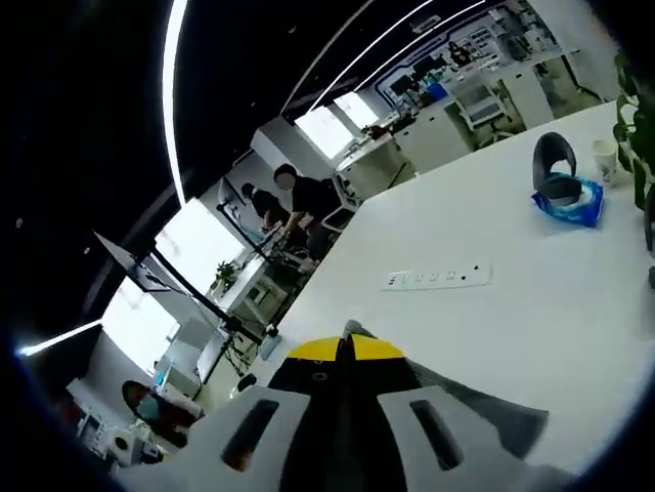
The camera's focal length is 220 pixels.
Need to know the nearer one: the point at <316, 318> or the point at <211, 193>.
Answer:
the point at <316, 318>
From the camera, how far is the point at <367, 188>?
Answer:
338 cm
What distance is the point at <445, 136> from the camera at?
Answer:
208 cm
